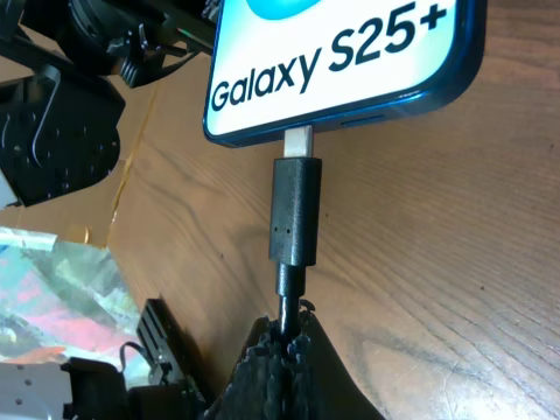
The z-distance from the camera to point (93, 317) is 37 inches.
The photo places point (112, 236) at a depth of 33 inches.
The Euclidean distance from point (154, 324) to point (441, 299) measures 16 inches.
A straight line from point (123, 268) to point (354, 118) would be 30 inches long.
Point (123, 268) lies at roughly 29 inches from the camera.
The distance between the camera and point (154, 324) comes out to 21 inches.
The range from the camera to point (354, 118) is 3 inches.
